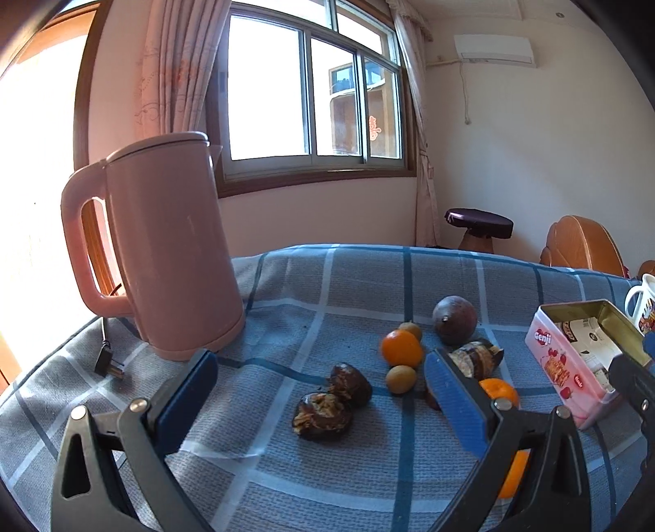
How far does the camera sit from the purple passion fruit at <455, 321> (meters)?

Roughly 0.22 metres

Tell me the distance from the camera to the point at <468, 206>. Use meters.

Roughly 2.08 metres

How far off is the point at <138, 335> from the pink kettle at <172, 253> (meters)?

Roughly 0.15 metres

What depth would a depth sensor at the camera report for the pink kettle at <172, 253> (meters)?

Roughly 0.21 metres

